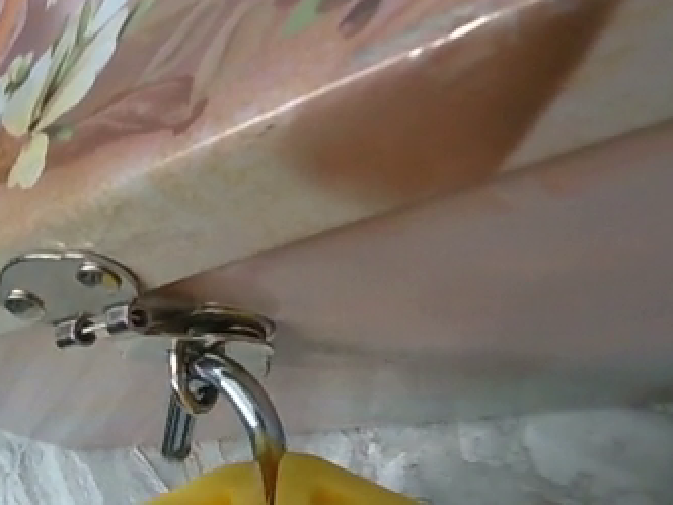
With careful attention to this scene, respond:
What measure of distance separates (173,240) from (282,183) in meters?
0.017

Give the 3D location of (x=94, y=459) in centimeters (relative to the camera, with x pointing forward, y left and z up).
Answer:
(19.9, 6.1, -5.2)

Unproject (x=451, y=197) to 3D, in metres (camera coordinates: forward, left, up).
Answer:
(0.072, -0.010, 0.005)

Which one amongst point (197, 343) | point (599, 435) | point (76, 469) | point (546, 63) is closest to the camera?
point (546, 63)

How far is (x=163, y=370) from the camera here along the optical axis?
129mm

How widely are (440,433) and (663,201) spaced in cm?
7.9

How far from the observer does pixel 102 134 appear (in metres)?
0.080

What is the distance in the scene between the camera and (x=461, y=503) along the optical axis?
0.133 metres

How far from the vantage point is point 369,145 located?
0.063m

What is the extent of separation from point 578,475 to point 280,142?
8.3cm

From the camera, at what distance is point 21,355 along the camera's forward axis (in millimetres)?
128

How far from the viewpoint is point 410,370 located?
0.383ft

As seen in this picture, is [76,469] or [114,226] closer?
[114,226]

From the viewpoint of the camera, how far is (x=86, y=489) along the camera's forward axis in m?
0.196

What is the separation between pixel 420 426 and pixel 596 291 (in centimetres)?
6.3

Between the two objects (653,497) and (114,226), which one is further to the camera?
(653,497)

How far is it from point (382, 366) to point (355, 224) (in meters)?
0.043

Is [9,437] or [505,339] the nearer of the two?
[505,339]

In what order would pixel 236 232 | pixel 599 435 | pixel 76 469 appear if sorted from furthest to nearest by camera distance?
1. pixel 76 469
2. pixel 599 435
3. pixel 236 232

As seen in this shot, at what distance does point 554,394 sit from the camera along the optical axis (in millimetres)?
121

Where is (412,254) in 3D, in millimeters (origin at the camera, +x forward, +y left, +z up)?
(83, -8, 0)

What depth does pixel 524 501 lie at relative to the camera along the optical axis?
127mm
